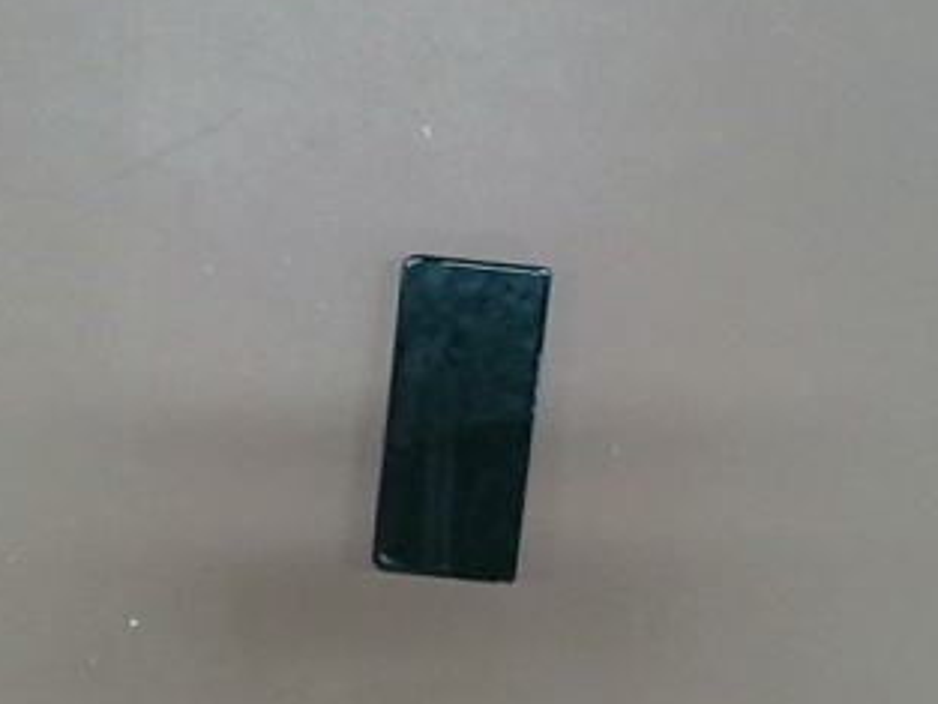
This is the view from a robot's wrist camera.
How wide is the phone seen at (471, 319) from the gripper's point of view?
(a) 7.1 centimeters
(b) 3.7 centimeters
(a) 7.1 centimeters
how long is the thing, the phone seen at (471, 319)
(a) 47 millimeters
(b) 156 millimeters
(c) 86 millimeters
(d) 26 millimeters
(b) 156 millimeters
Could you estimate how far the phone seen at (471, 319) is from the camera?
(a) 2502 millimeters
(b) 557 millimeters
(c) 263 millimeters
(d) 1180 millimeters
(b) 557 millimeters
